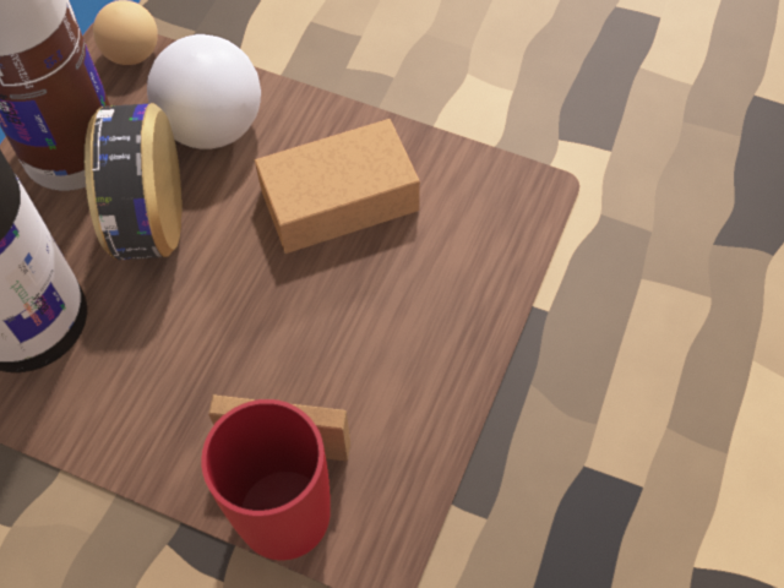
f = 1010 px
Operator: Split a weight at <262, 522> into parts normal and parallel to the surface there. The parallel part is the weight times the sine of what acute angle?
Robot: 90 deg.
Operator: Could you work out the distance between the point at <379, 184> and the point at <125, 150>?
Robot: 14.1 cm.
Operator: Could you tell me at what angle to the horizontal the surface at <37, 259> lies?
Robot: 90 deg.
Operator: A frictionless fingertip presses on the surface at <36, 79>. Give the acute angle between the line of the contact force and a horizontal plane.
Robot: 0 deg.
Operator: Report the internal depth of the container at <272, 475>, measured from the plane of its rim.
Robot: 8.6 cm.
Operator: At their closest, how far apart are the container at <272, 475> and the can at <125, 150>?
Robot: 12.6 cm.
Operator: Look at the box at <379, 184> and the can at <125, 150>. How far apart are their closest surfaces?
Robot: 4.6 cm.
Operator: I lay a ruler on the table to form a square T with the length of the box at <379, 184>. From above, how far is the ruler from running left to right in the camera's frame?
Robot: 71 deg.
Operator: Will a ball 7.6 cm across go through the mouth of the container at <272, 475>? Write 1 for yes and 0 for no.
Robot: 0
